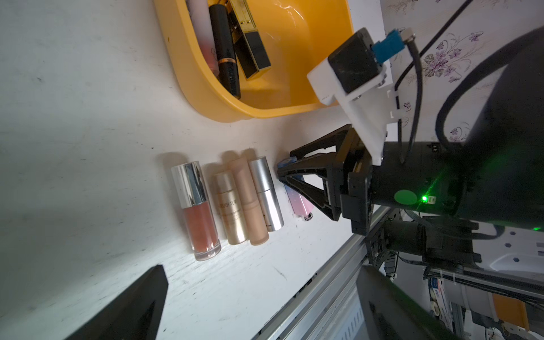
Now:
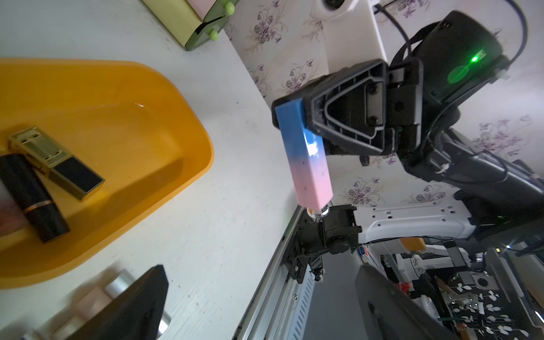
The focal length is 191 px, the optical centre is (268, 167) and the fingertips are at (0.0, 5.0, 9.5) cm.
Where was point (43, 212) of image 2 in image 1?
[230, 69]
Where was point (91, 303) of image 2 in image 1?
[239, 169]
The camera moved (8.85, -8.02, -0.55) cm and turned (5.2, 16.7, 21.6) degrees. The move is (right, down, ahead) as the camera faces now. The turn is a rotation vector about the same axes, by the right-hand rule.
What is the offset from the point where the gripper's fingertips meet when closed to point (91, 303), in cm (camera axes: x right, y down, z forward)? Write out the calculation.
In image 1: (239, 169)
Lens distortion: small
Corrected for the turn = (239, 169) rotated by (-5.2, -16.7, -21.6) degrees = (185, 210)
Disparity in x = 185 - 91 = 94 px
Pixels from centre = 185 - 268 = -83 px
Depth = (focal length · move right - pixels from centre · move ahead) / disparity = (191 · 8.85 - (-83) · (-0.55)) / 94 = (1690.35 - 45.65) / 94 = 1644.7 / 94 = 17.5 cm
Right of the camera ≈ -16.2 cm
Down from the camera ≈ 11.8 cm
From the fingertips = (right, down, depth) - fingertips = (-16.2, 11.8, 17.5) - (0.0, 5.0, 9.5) = (-16.2, 6.8, 8.0) cm
Is that point where the fingertips would close? no
